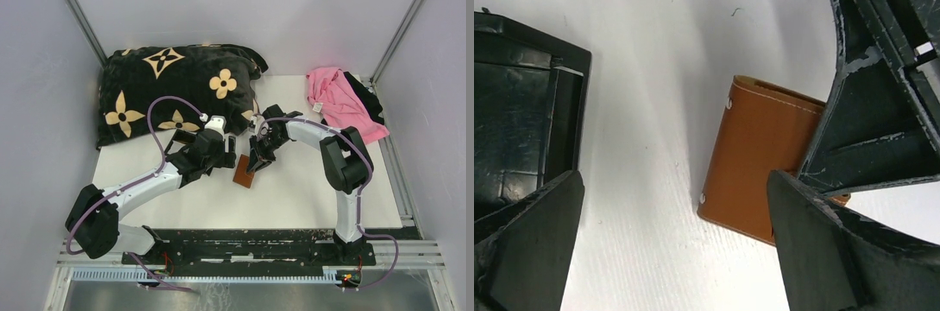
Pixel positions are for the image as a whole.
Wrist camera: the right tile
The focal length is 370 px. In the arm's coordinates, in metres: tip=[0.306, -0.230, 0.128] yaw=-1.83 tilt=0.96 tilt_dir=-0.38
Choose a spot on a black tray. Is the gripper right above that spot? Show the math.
Black tray: pixel (497, 131)
Going straight down, the gripper lands at: (649, 168)
Gap right in the image: about -0.100 m
Gap up in the image: about 0.027 m
Image right, in the arm's axes = (cos(yaw), sin(yaw)) = (cos(-1.83), sin(-1.83)) = (-0.256, -0.967)
Image up, in the arm's axes = (-sin(yaw), cos(yaw)) = (0.967, -0.256)
Move = gap right * image right + gap up * image up = -0.100 * (-0.256, -0.967) + 0.027 * (0.967, -0.256) = (0.052, 0.090) m
Target = tip + move = (0.306, -0.230) + (0.052, 0.090) = (0.358, -0.140) m
Length of the move = sqrt(0.052^2 + 0.090^2) = 0.104 m
Lined up (within 0.02 m)? 0.104 >= 0.02, so no
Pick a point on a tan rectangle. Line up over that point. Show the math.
Tan rectangle: pixel (756, 156)
Going straight down, the gripper lands at: (649, 168)
Gap right in the image: about 0.059 m
Gap up in the image: about 0.008 m
Image right, in the arm's axes = (cos(yaw), sin(yaw)) = (cos(-1.83), sin(-1.83)) = (-0.256, -0.967)
Image up, in the arm's axes = (-sin(yaw), cos(yaw)) = (0.967, -0.256)
Move = gap right * image right + gap up * image up = 0.059 * (-0.256, -0.967) + 0.008 * (0.967, -0.256) = (-0.007, -0.059) m
Target = tip + move = (0.306, -0.230) + (-0.007, -0.059) = (0.299, -0.289) m
Length of the move = sqrt((-0.007)^2 + (-0.059)^2) = 0.059 m
Already lined up (within 0.02 m)? 0.059 >= 0.02, so no
